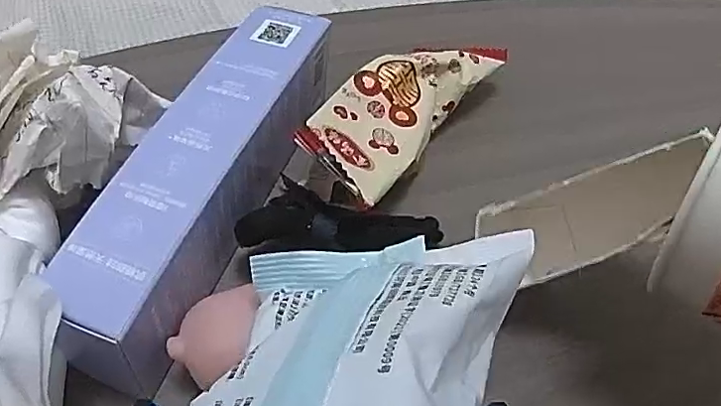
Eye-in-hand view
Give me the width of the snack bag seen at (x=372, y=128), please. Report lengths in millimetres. About 35 millimetres across.
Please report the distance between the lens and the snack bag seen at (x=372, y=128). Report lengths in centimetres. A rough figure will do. I'd estimate 22 centimetres.
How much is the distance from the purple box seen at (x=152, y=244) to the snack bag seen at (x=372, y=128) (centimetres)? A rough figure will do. The distance is about 9 centimetres.
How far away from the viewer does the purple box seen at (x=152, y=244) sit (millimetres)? 162 millimetres or so.
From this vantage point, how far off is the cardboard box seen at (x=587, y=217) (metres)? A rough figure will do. I'd say 0.17 metres.
